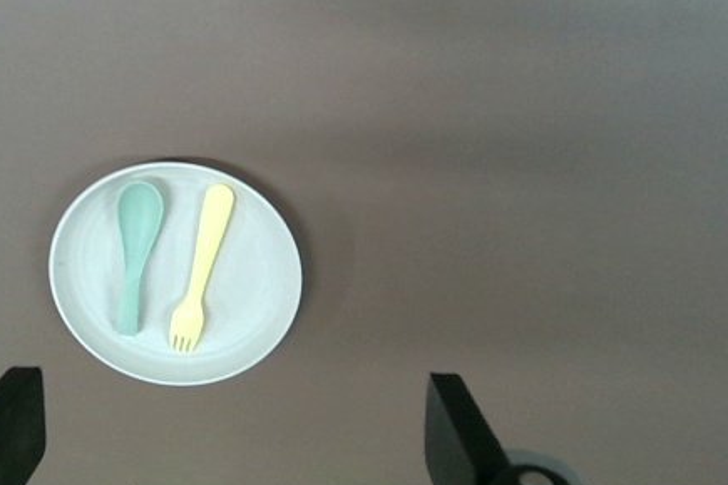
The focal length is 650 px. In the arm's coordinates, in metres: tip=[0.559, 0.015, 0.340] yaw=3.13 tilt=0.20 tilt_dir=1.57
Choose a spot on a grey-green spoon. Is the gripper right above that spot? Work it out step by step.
Grey-green spoon: pixel (141, 206)
Where the gripper would land: (262, 119)
Error right in the picture: about -0.095 m
Error up in the picture: about -0.065 m
Picture right, in the arm's axes = (cos(yaw), sin(yaw)) = (cos(3.13), sin(3.13)) = (-1.000, 0.012)
Picture up, in the arm's axes = (-sin(yaw), cos(yaw)) = (-0.012, -1.000)
Move = error right * picture right + error up * picture up = -0.095 * (-1.000, 0.012) + (-0.065) * (-0.012, -1.000) = (0.096, 0.064) m
New position = tip + move = (0.559, 0.015) + (0.096, 0.064) = (0.655, 0.079) m
Distance to move = sqrt(0.096^2 + 0.064^2) = 0.115 m
Lined up (within 0.02 m)? 0.115 >= 0.02, so no
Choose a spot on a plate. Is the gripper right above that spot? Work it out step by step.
Plate: pixel (256, 281)
Where the gripper would land: (262, 119)
Error right in the picture: about -0.007 m
Error up in the picture: about -0.135 m
Picture right, in the arm's axes = (cos(yaw), sin(yaw)) = (cos(3.13), sin(3.13)) = (-1.000, 0.012)
Picture up, in the arm's axes = (-sin(yaw), cos(yaw)) = (-0.012, -1.000)
Move = error right * picture right + error up * picture up = -0.007 * (-1.000, 0.012) + (-0.135) * (-0.012, -1.000) = (0.009, 0.135) m
New position = tip + move = (0.559, 0.015) + (0.009, 0.135) = (0.568, 0.150) m
Distance to move = sqrt(0.009^2 + 0.135^2) = 0.135 m
Lined up (within 0.02 m)? 0.135 >= 0.02, so no
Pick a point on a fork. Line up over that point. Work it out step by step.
Fork: pixel (189, 320)
Where the gripper would land: (262, 119)
Error right in the picture: about -0.063 m
Error up in the picture: about -0.167 m
Picture right, in the arm's axes = (cos(yaw), sin(yaw)) = (cos(3.13), sin(3.13)) = (-1.000, 0.012)
Picture up, in the arm's axes = (-sin(yaw), cos(yaw)) = (-0.012, -1.000)
Move = error right * picture right + error up * picture up = -0.063 * (-1.000, 0.012) + (-0.167) * (-0.012, -1.000) = (0.065, 0.166) m
New position = tip + move = (0.559, 0.015) + (0.065, 0.166) = (0.624, 0.181) m
Distance to move = sqrt(0.065^2 + 0.166^2) = 0.178 m
Lined up already (within 0.02 m)? 0.178 >= 0.02, so no
